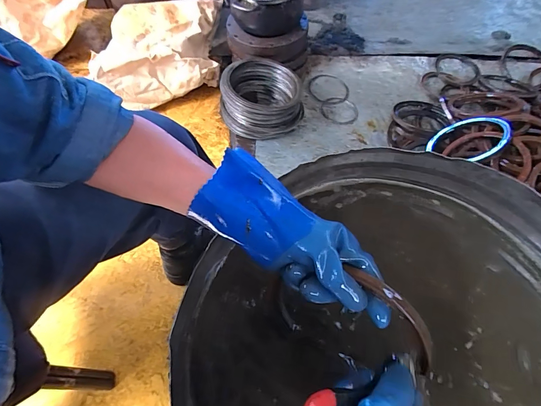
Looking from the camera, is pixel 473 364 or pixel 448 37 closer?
pixel 473 364

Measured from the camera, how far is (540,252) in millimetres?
524

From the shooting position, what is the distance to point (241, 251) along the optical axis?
0.51 m

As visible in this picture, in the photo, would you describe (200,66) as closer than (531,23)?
Yes

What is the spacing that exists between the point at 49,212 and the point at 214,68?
0.78m

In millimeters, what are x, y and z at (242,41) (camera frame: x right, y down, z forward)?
(-83, -472, 982)

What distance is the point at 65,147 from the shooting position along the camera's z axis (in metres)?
0.31

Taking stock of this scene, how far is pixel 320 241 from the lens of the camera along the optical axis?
32.9 cm

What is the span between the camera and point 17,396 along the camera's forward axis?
1.582ft

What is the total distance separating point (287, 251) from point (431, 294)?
28.7 centimetres

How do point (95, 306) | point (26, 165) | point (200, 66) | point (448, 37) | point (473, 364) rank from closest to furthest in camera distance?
point (26, 165) → point (473, 364) → point (95, 306) → point (200, 66) → point (448, 37)

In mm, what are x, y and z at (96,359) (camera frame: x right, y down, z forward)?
(-364, 328, 708)

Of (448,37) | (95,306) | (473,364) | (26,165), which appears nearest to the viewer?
(26,165)

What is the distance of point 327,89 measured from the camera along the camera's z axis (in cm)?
111.6

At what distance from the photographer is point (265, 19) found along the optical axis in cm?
96.2

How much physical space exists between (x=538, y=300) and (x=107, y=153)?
2.019ft

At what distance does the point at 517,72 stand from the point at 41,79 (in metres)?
1.56

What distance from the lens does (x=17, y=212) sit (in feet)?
1.25

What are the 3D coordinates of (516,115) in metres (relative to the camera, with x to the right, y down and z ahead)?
(0.676, -0.241, 0.913)

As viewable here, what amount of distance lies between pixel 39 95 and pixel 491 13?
1.95m

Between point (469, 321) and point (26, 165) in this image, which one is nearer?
point (26, 165)

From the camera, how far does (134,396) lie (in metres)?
0.67

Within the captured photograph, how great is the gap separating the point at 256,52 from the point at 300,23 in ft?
0.55
